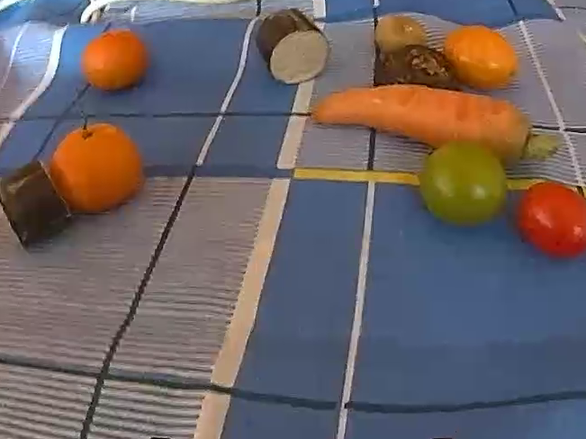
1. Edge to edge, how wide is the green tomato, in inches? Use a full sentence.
To fit around the green tomato, the fingers should spread 1.3 inches.
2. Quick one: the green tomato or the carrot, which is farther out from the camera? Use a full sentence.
Between the green tomato and the carrot, the one that lies farther from the camera is the carrot.
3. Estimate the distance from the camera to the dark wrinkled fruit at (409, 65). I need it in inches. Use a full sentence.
The distance from the camera to the dark wrinkled fruit at (409, 65) is 9.6 inches.
